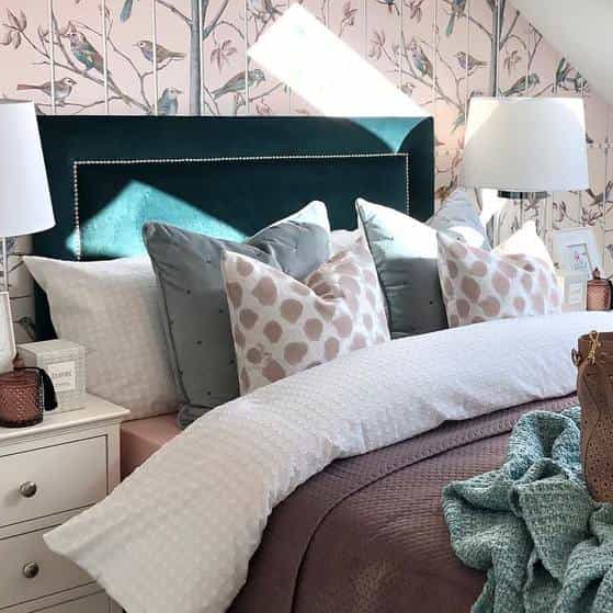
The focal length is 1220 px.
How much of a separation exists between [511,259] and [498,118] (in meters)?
0.62

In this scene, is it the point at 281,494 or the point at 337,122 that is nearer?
the point at 281,494

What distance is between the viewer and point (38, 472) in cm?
247

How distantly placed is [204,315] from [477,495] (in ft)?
3.06

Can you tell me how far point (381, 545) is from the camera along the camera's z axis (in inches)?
75.3

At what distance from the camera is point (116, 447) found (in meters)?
2.58

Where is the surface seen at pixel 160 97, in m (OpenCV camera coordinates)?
(-0.36, -0.52, 3.09)

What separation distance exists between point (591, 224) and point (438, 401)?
204cm

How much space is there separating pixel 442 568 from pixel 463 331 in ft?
2.92

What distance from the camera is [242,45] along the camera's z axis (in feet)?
10.6

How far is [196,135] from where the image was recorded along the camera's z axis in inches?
122

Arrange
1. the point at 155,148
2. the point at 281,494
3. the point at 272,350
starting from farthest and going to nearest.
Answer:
the point at 155,148
the point at 272,350
the point at 281,494

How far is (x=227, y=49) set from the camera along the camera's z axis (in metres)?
3.21

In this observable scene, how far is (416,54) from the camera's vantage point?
3652 mm

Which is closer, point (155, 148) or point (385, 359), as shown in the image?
point (385, 359)

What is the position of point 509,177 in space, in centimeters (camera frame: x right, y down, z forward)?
(57, -37, 345)

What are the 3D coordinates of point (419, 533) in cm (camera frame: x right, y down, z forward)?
(18, 36, 191)

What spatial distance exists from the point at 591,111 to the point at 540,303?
4.56 feet

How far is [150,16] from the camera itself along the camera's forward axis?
3047 mm

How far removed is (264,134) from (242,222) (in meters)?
0.25

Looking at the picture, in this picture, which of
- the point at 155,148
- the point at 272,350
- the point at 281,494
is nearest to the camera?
the point at 281,494

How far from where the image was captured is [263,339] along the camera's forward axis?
2542 millimetres

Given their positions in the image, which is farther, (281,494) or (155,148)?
(155,148)
